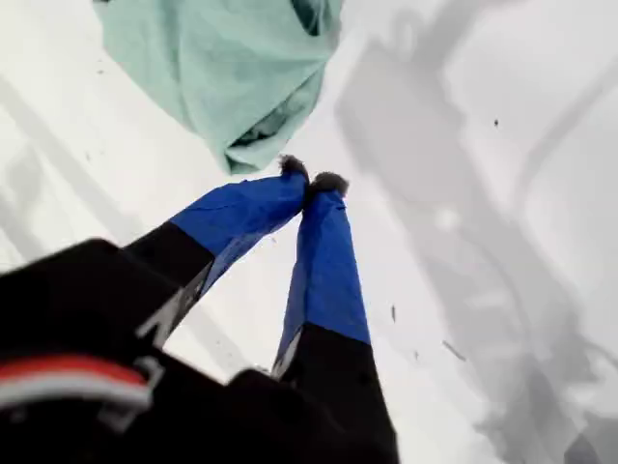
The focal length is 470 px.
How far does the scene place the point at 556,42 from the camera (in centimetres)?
25.8

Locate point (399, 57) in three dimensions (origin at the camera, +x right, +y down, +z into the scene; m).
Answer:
(0.060, -0.112, 0.304)

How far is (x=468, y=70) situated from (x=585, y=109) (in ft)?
0.221

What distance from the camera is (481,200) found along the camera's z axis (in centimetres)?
29.6

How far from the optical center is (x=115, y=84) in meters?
0.448

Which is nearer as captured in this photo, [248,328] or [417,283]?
[417,283]

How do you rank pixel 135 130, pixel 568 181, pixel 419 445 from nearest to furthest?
1. pixel 568 181
2. pixel 419 445
3. pixel 135 130

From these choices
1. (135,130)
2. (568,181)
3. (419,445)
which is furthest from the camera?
(135,130)

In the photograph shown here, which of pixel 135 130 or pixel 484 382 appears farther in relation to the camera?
pixel 135 130

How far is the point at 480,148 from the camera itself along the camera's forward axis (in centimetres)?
29.0

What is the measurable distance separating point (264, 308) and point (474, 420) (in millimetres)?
183

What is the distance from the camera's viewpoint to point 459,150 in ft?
0.974

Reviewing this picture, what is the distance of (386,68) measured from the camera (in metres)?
0.310

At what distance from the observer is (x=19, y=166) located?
1.880 ft

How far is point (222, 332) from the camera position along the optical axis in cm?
44.1

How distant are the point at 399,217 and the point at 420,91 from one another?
0.084 meters

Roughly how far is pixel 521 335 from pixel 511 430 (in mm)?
67

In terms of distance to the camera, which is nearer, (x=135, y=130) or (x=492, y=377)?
(x=492, y=377)

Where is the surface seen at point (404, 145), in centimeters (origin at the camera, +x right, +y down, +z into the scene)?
(6.5, -5.8, 31.5)

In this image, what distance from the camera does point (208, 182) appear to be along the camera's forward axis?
41.2 centimetres

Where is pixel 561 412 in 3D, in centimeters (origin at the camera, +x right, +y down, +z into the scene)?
(15.8, 11.2, 29.6)

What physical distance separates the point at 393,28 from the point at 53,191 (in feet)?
1.400

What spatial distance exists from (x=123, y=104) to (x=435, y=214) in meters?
0.310
